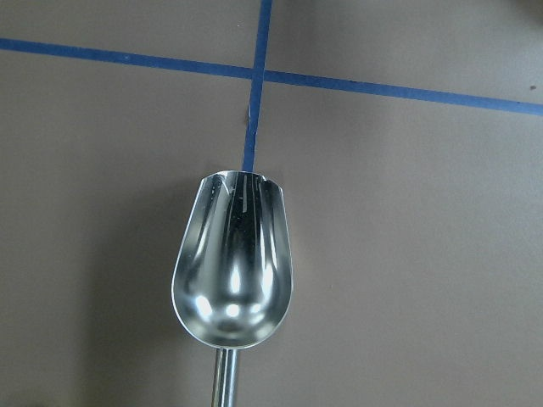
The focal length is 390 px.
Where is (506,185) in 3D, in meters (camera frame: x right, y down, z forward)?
(0.220, -0.016, 0.369)

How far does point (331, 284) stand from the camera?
361 millimetres

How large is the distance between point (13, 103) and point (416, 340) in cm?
42.3

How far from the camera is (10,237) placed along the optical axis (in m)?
0.346

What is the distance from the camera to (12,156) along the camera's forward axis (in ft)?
1.134

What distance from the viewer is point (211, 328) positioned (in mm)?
315

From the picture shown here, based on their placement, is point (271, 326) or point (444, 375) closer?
point (271, 326)

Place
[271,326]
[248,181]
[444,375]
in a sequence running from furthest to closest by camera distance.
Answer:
[444,375]
[248,181]
[271,326]

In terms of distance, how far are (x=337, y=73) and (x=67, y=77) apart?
24.2cm

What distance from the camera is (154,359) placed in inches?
13.91

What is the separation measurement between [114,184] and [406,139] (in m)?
0.269

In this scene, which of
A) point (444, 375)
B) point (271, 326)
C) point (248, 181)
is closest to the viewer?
point (271, 326)

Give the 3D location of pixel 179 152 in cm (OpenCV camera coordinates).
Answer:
(-8.4, -4.5, 35.3)

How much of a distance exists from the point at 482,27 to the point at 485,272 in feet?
0.756

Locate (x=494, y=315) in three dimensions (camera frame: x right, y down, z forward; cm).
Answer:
(20.9, 10.7, 37.0)

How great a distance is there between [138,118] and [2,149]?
123mm

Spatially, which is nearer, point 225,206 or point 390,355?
point 225,206

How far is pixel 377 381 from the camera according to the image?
0.364 meters

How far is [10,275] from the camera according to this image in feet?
1.136

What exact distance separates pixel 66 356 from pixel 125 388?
60 millimetres

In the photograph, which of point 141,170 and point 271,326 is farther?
point 141,170

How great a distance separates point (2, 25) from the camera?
1.130ft

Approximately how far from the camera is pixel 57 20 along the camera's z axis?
1.138 ft
